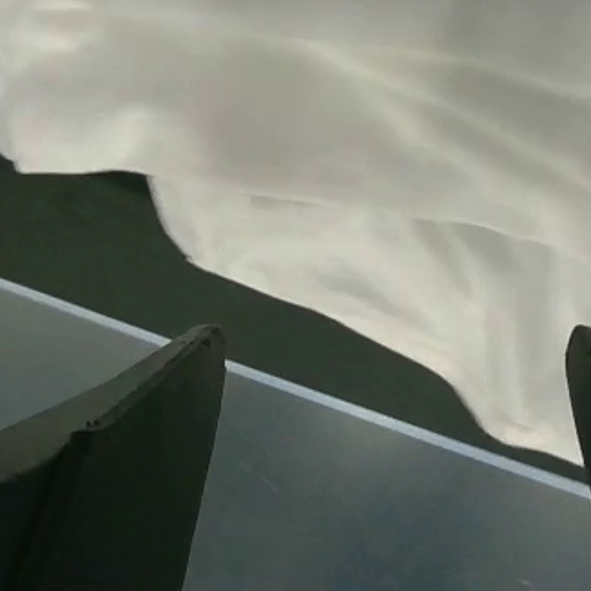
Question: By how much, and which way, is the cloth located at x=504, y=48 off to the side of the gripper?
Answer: right 0.029 meters

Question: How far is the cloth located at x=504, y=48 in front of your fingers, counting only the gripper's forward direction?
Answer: ~0.083 meters

